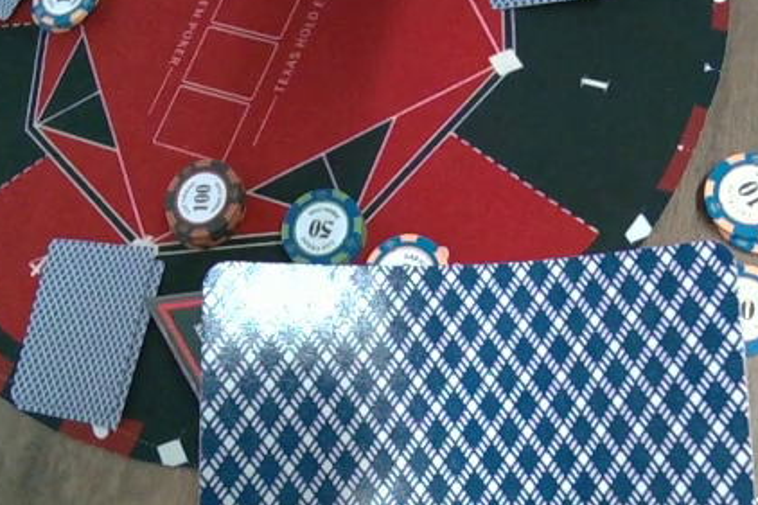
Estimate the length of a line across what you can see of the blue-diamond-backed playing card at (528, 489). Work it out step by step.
Actual span ≈ 5.7 cm
Endpoints: (201, 493), (752, 487)
Span in pixels = √((752 − 201)² + (493 − 487)²) = 551 px
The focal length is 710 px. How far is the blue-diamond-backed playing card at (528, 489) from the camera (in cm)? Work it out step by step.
Distance from the camera = focal length × actual span ÷ span in pixels = 710 × 5.7 ÷ 551 = 7.3 cm
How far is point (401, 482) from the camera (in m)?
0.075
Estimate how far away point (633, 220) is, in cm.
31.6
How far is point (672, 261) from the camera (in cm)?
7.8
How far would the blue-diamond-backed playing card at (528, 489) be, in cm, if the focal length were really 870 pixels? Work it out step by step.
Distance from the camera = focal length × actual span ÷ span in pixels = 870 × 5.7 ÷ 551 = 9.0 cm
